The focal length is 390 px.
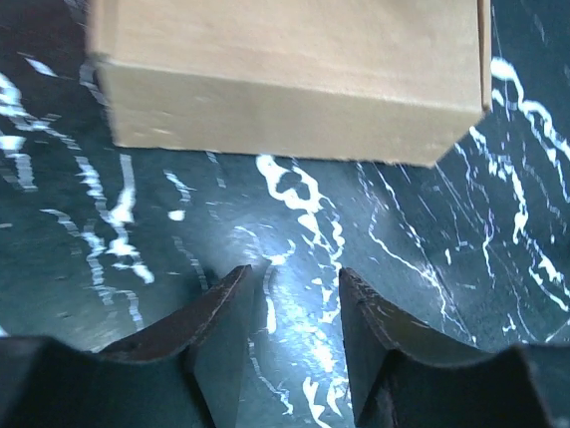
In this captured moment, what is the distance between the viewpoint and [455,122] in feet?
0.642

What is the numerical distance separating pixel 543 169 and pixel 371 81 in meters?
0.169

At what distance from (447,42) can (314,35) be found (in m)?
0.070

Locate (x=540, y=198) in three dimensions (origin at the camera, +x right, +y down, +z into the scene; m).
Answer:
(0.178, -0.011, 0.262)

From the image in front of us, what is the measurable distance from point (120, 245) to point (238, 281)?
3.85 inches

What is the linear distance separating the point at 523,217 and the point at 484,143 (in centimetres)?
5.8

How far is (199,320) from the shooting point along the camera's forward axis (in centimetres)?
9.1

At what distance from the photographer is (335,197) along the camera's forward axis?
0.224 metres

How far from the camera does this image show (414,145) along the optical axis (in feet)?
0.700

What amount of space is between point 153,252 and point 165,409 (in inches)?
5.89

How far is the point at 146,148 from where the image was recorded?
0.201 m

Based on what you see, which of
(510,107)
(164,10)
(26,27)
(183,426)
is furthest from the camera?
(510,107)

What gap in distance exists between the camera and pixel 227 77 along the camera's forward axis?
162 millimetres

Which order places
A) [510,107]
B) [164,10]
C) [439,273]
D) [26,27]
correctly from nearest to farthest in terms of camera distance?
[164,10], [26,27], [439,273], [510,107]

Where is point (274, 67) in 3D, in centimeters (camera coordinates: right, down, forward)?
(-0.4, -6.3, 16.8)

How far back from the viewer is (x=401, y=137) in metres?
0.206

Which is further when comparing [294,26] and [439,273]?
[439,273]

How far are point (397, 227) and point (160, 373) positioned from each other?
0.200 m

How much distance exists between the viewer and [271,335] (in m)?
0.207

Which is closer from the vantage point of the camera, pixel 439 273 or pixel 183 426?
pixel 183 426

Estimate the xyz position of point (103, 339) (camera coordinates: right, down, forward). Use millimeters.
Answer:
(-88, 60, 187)

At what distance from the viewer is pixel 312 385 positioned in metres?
0.210

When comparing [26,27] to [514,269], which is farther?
[514,269]
